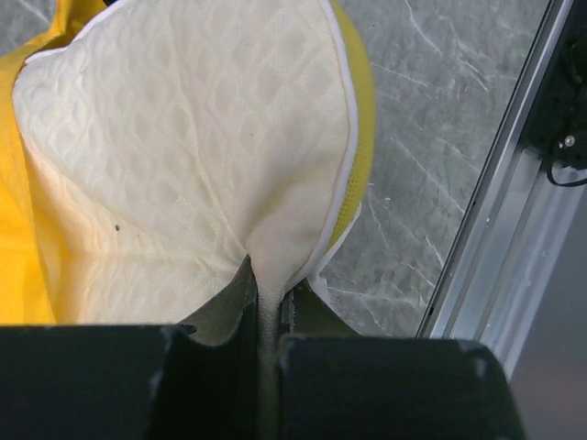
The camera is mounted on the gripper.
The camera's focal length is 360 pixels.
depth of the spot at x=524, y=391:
0.334 meters
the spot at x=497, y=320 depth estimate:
0.333 meters
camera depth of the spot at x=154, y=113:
0.204 meters
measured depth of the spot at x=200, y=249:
0.202 meters
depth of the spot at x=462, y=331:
0.330 meters
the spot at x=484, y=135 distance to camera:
0.337 meters
